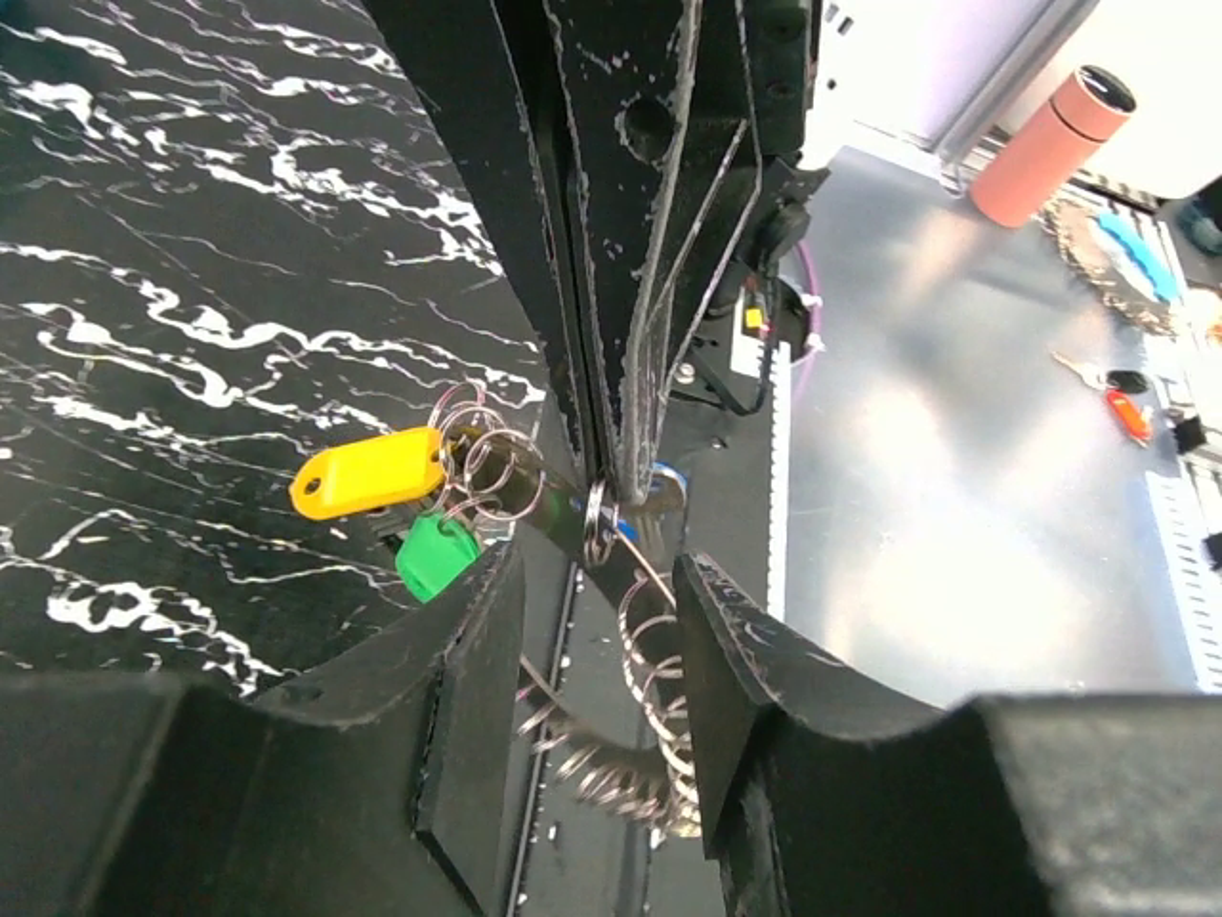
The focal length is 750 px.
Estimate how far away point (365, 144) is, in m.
0.53
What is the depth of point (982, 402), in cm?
60.0
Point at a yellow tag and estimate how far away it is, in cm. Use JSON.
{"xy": [388, 469], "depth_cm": 19.8}
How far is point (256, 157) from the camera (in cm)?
49.8
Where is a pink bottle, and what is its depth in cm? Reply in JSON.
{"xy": [1093, 104], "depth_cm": 61.9}
